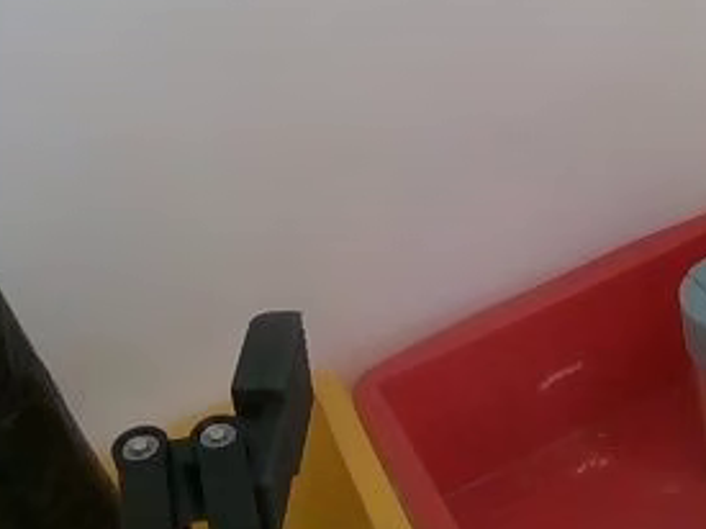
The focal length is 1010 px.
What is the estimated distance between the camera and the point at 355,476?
1.124 ft

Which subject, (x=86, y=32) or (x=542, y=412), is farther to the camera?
(x=542, y=412)

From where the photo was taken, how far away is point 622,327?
1.311ft

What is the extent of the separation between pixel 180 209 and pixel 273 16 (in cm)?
7.3

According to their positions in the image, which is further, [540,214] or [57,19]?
[540,214]

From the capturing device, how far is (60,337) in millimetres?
362

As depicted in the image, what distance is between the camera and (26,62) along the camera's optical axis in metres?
0.33

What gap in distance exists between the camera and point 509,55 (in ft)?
1.22

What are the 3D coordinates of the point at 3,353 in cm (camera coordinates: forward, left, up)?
(31.3, 10.1, -2.6)

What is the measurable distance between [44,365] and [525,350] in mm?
173

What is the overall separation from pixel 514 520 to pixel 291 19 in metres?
0.20

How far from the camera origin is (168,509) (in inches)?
5.86

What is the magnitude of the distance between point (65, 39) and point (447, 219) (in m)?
0.15

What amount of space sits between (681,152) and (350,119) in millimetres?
145

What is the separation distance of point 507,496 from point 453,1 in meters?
0.19

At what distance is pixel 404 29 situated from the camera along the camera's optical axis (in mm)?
356

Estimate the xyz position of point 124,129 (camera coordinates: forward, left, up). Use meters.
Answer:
(0.343, 0.073, 0.044)

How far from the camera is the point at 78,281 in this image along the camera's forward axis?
0.36 metres

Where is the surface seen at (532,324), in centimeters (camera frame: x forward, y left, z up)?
(38.8, -7.0, -2.3)

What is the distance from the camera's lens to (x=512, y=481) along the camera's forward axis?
0.40 m

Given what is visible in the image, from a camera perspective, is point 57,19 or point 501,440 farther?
point 501,440
